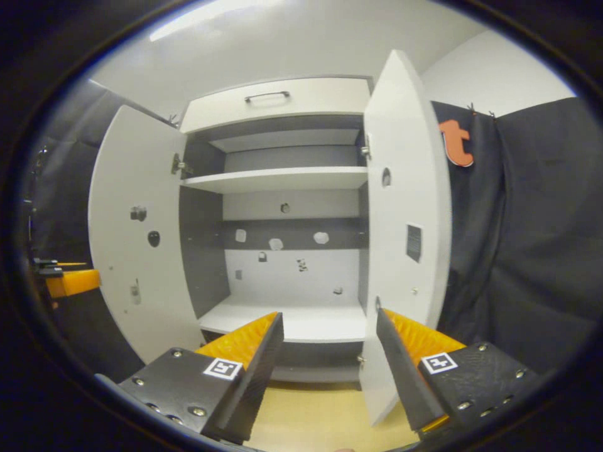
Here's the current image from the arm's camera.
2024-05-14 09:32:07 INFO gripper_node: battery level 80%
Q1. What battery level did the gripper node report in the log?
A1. The gripper node reported a battery level of 80%.

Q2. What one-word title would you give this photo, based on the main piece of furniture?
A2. Cabinet

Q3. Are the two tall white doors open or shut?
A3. Both tall white doors are open.

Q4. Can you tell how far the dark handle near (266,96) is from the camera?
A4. As far as I can tell, the dark handle near (266,96) is 41.3 cm from the camera.

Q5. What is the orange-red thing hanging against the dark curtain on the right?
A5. A letter t

